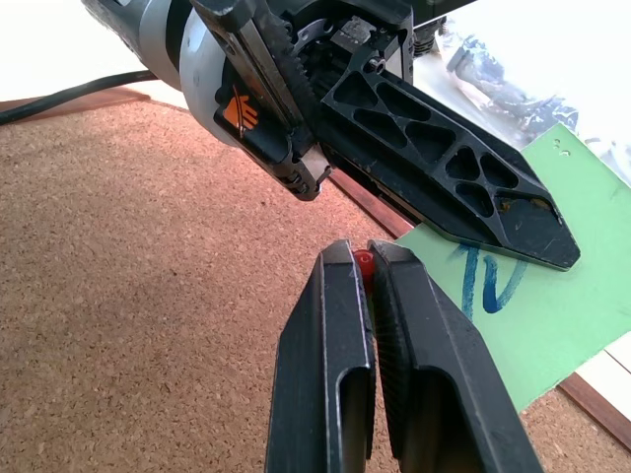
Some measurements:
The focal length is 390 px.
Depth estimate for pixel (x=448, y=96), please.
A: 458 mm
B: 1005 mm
A

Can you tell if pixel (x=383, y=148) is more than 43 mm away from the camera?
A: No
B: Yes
B

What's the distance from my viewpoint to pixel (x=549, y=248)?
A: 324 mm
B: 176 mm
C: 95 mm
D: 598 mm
C

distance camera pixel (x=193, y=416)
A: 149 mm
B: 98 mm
A

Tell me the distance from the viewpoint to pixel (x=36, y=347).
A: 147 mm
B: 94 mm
A

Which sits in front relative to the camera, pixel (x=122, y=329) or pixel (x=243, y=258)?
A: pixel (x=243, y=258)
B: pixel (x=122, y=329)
B

